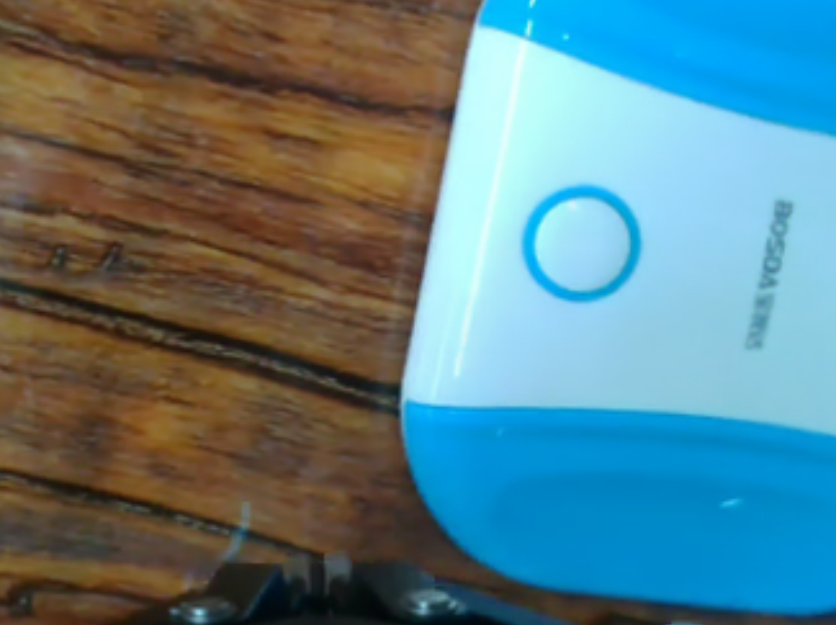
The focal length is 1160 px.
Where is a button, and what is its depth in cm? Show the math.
Position in the image: (580, 227)
Endpoints: (526, 243), (639, 243)
Apparent size = 639 - 526 = 113 px
Actual size ≈ 2.6 cm
Distance = focal length × actual size / apparent size = 1160 × 2.6 / 113 = 26.7 cm
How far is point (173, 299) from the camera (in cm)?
27.7
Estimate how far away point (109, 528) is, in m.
0.28
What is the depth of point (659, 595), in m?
0.29
